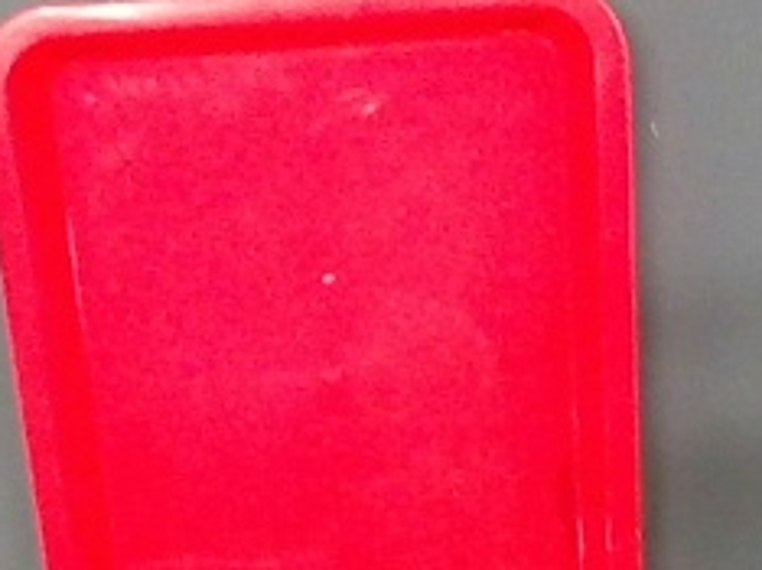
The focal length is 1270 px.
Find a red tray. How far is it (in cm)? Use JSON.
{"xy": [314, 229], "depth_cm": 54.9}
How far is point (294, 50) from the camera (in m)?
0.528
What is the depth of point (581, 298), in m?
0.552
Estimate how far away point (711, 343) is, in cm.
56.3
